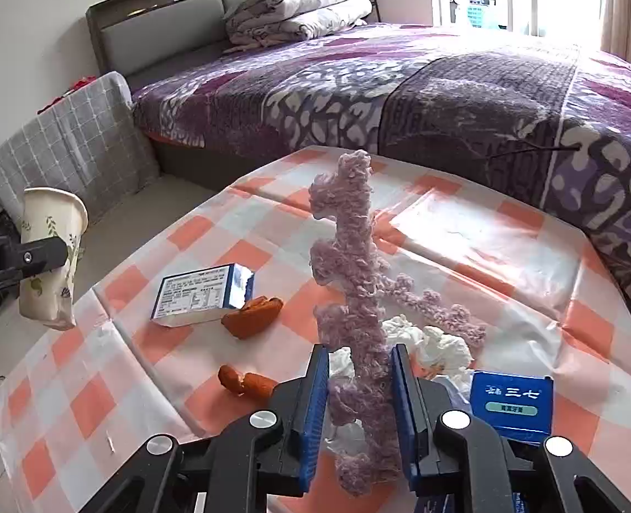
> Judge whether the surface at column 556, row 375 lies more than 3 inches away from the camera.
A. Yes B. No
A
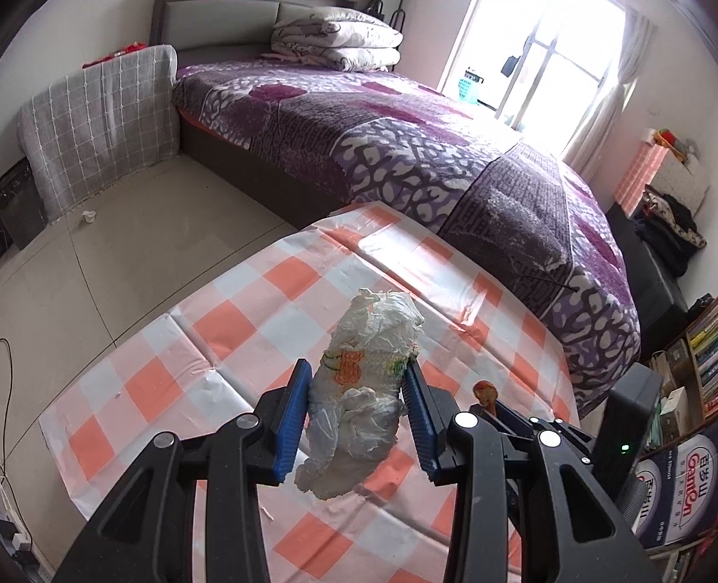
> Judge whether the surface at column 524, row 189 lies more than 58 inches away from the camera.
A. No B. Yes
A
